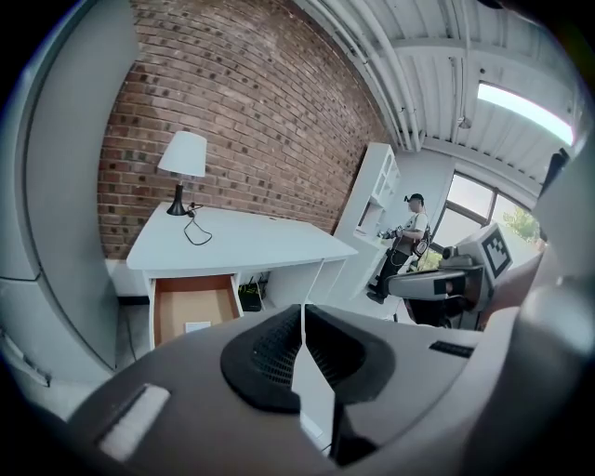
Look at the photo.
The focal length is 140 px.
Q: Which is the more faraway one, the surface at (393, 259) or the surface at (266, 131)?
A: surface at (393, 259)
Q: What's the straight distance from the surface at (234, 160) over to the surface at (266, 131) in inches?
A: 11.8
Q: what's the real distance the surface at (358, 126) to the surface at (291, 316)
Give it in inches.
A: 77.8
Q: What's the depth of the surface at (258, 286) in this frame in inches?
A: 49.5
